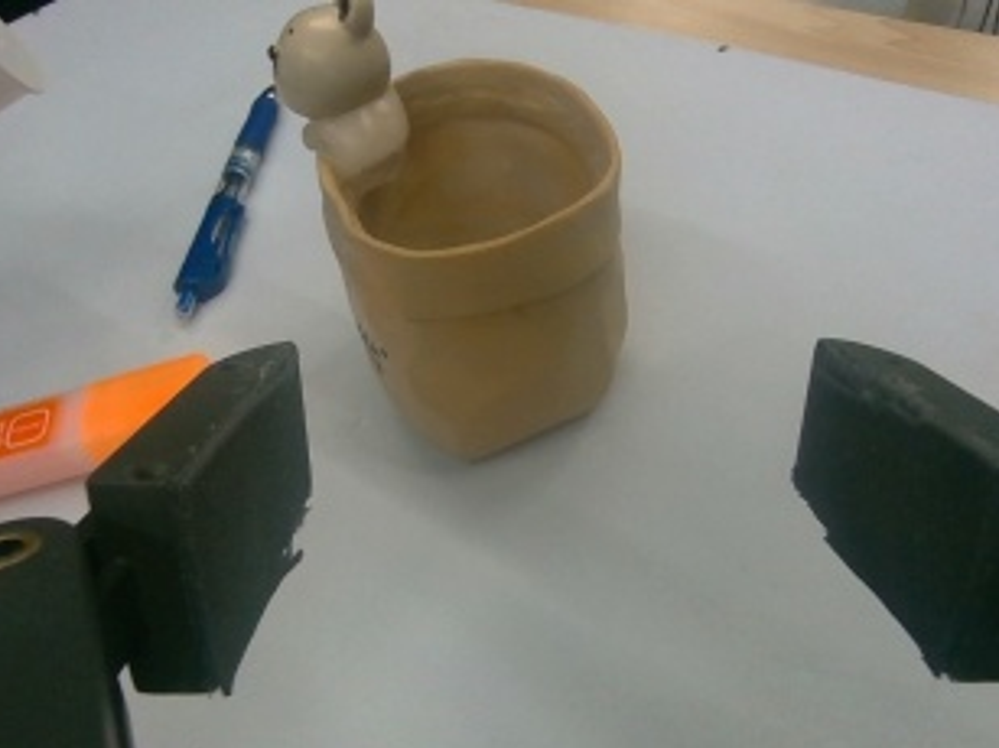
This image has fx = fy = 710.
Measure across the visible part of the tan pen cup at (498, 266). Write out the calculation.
Physical span ~ 9.9 cm
Edge pixels: (432, 66), (552, 427)
Span in the image = sqrt((552 - 432)**2 + (427 - 66)**2) = 380 px
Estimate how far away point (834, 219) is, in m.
0.246
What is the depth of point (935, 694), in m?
0.149
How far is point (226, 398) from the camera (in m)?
0.080
